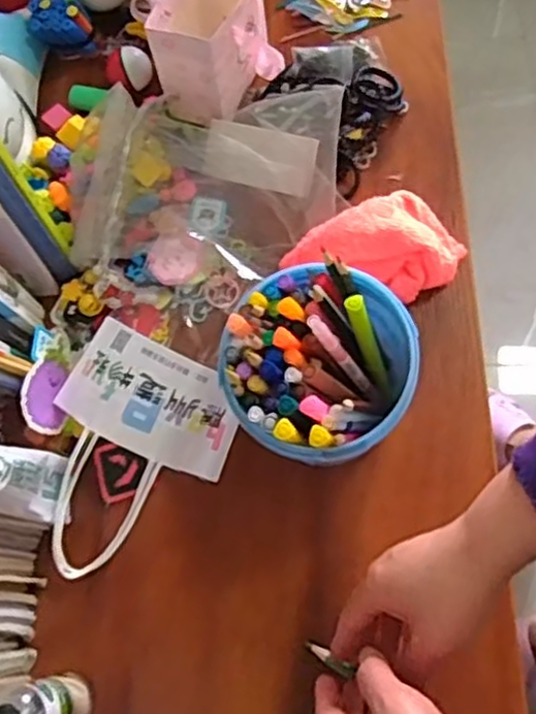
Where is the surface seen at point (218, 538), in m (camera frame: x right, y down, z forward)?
(-0.036, 0.132, 0.589)

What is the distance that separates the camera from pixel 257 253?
0.65 metres

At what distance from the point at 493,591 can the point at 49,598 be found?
32.9 centimetres

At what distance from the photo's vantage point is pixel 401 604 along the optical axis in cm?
47.3

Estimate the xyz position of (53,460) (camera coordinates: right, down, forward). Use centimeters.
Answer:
(-15.8, 7.2, 57.4)

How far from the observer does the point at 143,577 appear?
0.59 metres

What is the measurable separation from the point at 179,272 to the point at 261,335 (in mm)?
168

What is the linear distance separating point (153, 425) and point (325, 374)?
5.78 inches

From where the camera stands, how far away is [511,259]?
1.45 metres

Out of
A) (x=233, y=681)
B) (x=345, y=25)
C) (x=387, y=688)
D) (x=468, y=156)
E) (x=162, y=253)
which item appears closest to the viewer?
(x=387, y=688)

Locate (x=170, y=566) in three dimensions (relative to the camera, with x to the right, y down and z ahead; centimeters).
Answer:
(-7.1, 15.1, 58.8)

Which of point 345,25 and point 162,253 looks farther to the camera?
point 345,25

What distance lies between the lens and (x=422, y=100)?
68.4 cm

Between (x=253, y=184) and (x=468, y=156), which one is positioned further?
(x=468, y=156)

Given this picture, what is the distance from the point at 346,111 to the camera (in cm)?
66.5

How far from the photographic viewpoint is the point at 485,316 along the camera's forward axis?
56.41 inches

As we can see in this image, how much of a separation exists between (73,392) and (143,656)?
19.5 cm

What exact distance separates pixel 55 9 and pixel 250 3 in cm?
20.5

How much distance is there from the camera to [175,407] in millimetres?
570

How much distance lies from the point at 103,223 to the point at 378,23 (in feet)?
1.19

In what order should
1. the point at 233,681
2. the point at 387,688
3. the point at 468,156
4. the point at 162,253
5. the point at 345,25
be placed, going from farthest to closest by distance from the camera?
the point at 468,156 → the point at 345,25 → the point at 162,253 → the point at 233,681 → the point at 387,688

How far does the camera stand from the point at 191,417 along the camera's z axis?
57.4 centimetres

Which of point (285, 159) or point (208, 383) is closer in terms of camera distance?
point (208, 383)
